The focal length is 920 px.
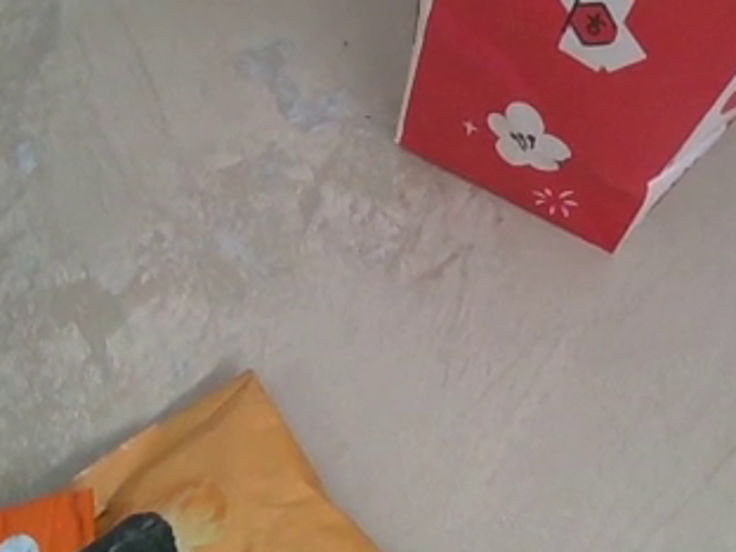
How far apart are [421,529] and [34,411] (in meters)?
0.151

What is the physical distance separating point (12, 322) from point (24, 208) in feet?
0.166

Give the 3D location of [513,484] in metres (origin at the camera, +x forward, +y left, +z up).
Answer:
(0.353, -0.056, -0.080)

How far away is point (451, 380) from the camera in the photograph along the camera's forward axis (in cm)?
37.0

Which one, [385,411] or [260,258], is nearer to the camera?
[385,411]

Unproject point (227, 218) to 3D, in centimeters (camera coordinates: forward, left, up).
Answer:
(39.7, 5.8, 2.5)

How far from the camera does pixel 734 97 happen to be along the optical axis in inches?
12.21

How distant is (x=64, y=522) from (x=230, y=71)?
21.3cm

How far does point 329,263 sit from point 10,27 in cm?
18.9

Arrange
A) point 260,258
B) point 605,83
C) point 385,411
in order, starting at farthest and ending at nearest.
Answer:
point 260,258
point 385,411
point 605,83

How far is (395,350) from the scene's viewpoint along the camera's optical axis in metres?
0.375

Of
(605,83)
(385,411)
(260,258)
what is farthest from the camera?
(260,258)

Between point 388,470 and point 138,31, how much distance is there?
23.5 cm

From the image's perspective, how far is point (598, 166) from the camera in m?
0.348

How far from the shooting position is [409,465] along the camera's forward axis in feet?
1.165

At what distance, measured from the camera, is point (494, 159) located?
0.381 m

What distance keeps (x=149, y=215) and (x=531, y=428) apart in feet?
0.593

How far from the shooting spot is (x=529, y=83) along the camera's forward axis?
33.1 centimetres

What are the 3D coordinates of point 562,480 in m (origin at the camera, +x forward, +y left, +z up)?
(0.355, -0.076, -0.079)

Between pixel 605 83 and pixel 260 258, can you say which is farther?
pixel 260 258

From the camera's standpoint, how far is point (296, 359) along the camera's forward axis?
37.1 centimetres

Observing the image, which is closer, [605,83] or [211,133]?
[605,83]

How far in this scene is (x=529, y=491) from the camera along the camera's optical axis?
35.2 cm
